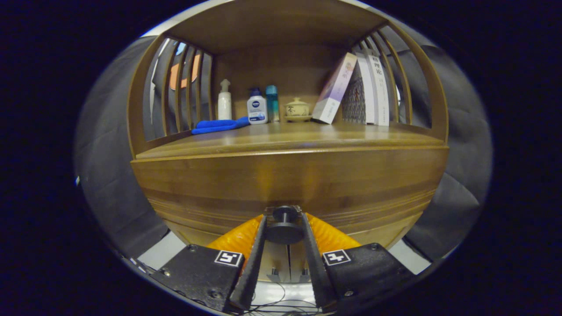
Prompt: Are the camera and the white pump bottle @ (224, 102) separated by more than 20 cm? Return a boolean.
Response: true

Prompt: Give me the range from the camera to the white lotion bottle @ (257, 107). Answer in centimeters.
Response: 40.5 cm

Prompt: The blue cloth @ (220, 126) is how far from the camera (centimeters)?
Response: 33.3 cm

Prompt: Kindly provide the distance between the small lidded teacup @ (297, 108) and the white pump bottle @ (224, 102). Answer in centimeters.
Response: 23.8 cm

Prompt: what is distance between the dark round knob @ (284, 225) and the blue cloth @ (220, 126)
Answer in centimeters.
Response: 32.6 cm

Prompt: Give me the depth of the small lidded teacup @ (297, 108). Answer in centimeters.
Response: 36.8 cm

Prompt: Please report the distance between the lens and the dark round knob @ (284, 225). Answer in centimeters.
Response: 10.8 cm

